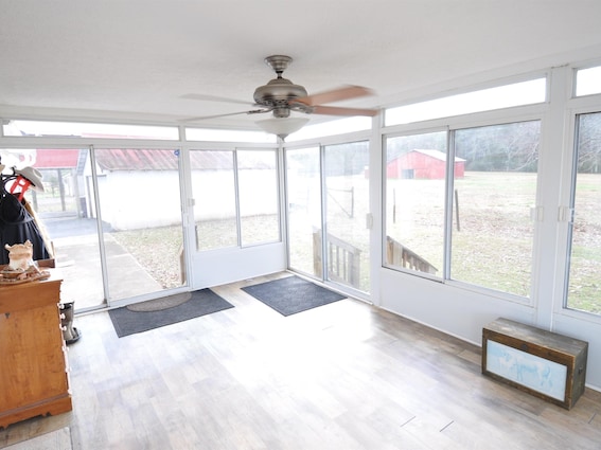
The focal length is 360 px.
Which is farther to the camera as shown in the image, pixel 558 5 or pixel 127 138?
pixel 127 138

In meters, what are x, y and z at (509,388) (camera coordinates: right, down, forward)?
(1.62, 1.27, 2.76)

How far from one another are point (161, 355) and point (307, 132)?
11.9 feet

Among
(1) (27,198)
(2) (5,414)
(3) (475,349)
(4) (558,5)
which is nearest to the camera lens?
(4) (558,5)

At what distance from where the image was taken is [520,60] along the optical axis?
279 centimetres

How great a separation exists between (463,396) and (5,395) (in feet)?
10.7

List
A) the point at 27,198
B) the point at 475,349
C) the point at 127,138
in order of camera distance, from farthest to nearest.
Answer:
the point at 127,138, the point at 27,198, the point at 475,349

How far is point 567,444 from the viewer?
7.14ft

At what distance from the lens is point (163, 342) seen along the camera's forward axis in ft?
12.2

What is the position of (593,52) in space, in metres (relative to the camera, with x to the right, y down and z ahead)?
(2.05, -1.21, 2.49)

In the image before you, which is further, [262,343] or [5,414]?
[262,343]

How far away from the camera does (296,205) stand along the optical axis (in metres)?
5.93

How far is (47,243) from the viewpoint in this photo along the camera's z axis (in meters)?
3.64

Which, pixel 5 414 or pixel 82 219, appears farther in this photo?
pixel 82 219

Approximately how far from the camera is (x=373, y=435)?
2304 millimetres

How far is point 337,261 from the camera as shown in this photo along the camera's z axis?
527cm

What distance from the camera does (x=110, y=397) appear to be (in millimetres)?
2830

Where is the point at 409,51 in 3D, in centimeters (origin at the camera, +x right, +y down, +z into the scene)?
(76, -121, 248)

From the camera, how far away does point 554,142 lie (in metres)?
2.75

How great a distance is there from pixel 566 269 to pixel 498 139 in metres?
1.21

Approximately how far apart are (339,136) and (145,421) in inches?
149

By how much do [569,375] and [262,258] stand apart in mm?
4327

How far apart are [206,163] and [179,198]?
2.13 ft
